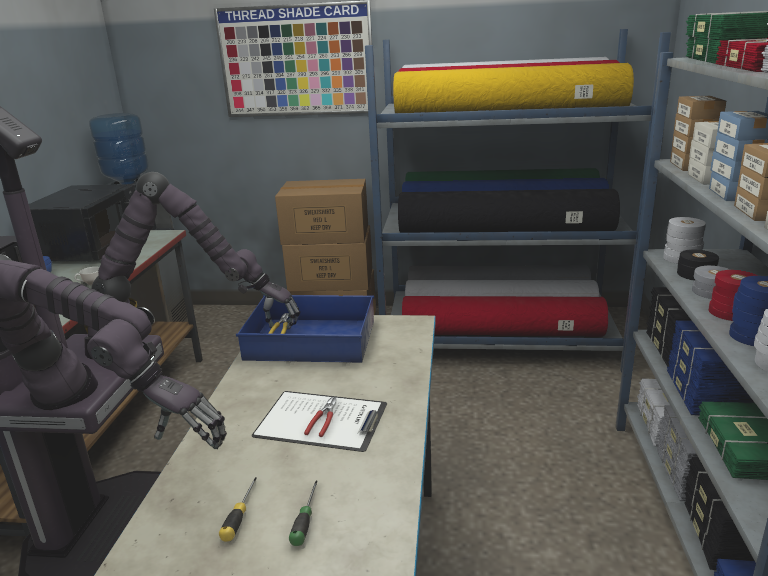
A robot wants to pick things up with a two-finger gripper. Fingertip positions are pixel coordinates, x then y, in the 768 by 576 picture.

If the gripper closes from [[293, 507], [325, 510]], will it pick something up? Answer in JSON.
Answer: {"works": false, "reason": "slips"}

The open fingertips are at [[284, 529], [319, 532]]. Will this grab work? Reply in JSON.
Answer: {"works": true}

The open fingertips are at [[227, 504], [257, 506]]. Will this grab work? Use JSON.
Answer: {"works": false, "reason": "slips"}

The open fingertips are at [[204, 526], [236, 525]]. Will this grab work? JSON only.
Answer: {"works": false, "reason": "finger_hits_object"}

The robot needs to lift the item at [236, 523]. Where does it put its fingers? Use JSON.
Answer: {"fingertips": [[216, 529], [248, 530]]}

